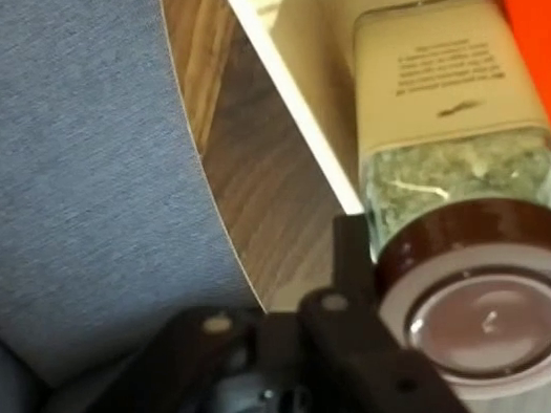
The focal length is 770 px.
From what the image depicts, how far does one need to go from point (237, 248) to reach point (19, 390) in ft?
3.112

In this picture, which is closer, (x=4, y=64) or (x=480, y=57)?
(x=480, y=57)

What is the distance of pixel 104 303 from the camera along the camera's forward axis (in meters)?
1.061

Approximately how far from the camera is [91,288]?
3.443ft

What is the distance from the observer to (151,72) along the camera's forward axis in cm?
85.5

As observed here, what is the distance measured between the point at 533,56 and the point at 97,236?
86.0 cm

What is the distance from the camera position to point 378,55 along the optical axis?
20.2 cm

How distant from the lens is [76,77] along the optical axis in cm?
86.9

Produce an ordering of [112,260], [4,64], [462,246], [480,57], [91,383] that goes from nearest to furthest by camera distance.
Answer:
[462,246] < [480,57] < [4,64] < [112,260] < [91,383]

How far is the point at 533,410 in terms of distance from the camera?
310 millimetres

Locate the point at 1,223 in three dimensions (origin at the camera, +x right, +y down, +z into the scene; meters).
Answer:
(-0.344, 0.021, 1.006)

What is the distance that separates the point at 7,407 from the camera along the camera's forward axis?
1108 millimetres

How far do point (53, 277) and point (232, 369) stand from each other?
0.978 meters

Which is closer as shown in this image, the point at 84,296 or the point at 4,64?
the point at 4,64

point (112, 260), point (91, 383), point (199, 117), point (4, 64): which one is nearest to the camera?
point (199, 117)

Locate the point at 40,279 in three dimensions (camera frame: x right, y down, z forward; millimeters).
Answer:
(-309, 95, 1052)

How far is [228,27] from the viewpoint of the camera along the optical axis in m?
0.234

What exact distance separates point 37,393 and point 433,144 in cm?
109.9

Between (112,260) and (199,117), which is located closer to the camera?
(199,117)

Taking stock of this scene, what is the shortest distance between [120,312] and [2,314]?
0.552 feet

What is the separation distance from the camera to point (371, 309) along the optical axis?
0.125 m

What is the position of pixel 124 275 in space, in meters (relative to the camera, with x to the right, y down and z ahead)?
(-0.195, 0.089, 1.029)

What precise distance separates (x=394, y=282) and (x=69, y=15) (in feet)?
2.479
